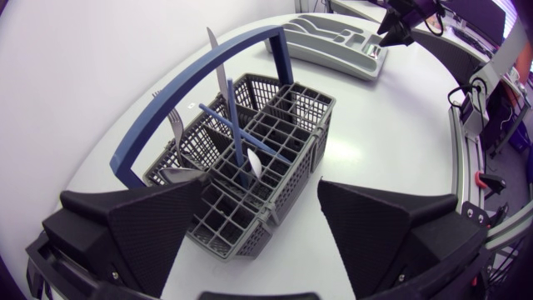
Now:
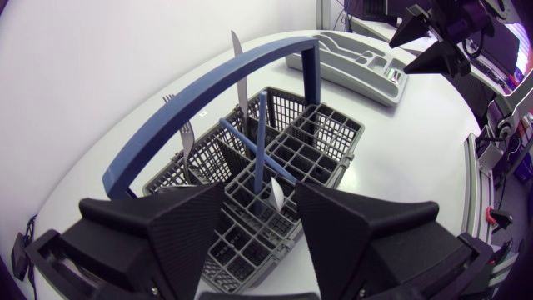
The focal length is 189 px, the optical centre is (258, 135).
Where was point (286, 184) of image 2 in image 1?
[265, 156]
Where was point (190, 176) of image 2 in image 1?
[183, 160]
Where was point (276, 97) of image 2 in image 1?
[254, 82]
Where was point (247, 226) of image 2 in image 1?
[234, 194]
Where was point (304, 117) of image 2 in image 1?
[279, 97]
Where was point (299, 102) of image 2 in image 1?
[275, 84]
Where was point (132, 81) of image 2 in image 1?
[121, 83]
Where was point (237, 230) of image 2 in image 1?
[226, 199]
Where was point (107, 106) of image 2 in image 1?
[99, 111]
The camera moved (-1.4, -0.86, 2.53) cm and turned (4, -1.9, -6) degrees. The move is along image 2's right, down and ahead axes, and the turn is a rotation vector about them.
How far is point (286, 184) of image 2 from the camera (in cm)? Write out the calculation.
Match in image 1: (265, 156)
Lens distortion: small
With the camera's turn undone = (265, 156) rotated by (-4, 1.9, 6) degrees = (268, 170)
Shift in x = 268 − 286 = -18 px
Pixels from centre = 268 − 258 = 10 px
Depth = (focal length × move right − pixels from centre × move ahead) ÷ shift = (189 × (-1.4) − 10 × 2.53) ÷ (-18) = (-264.6 − 25.3) ÷ (-18) = -289.9 ÷ (-18) = 16.1 cm
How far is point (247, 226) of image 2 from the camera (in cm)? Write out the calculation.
Match in image 1: (234, 194)
Lens distortion: too large to triangulate
Estimated depth ≈ 14.1 cm
